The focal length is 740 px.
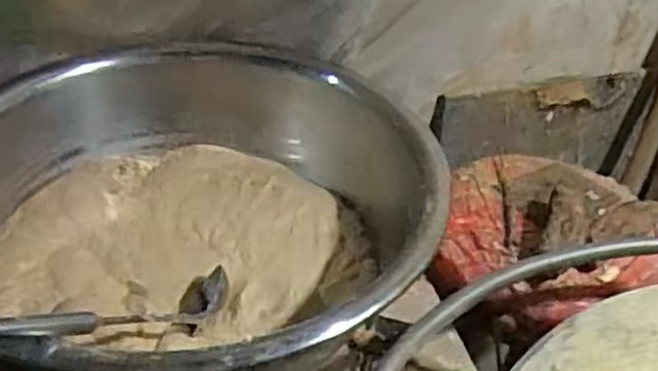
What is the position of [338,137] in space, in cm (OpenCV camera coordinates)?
(1.4, -7.1, 108.5)

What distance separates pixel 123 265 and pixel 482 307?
44.6 centimetres

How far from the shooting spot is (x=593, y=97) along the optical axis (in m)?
1.28

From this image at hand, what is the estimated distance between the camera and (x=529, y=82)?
1258mm

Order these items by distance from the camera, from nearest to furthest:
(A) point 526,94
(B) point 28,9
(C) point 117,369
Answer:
1. (C) point 117,369
2. (B) point 28,9
3. (A) point 526,94

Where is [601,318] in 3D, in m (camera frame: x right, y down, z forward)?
(0.241, 0.117, 0.656)

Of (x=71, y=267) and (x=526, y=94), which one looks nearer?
(x=71, y=267)

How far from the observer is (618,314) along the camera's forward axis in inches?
25.98

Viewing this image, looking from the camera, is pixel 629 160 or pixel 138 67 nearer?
pixel 138 67

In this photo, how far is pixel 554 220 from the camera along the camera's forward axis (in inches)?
36.03

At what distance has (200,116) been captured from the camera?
111.6 cm

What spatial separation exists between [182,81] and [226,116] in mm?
83

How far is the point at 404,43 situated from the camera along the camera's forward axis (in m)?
1.06

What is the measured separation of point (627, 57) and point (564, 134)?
172 mm

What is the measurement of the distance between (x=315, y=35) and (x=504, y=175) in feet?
1.12

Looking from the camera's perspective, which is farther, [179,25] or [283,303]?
[179,25]

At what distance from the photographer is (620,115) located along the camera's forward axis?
130.3 centimetres

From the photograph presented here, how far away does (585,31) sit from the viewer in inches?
49.09

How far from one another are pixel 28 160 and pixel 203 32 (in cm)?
30.0

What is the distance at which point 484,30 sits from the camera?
1.04 metres

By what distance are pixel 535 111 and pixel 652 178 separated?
0.26 metres

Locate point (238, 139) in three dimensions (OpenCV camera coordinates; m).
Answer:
(-0.138, -0.071, 1.127)

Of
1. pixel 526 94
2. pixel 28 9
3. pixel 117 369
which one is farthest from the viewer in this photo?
pixel 526 94
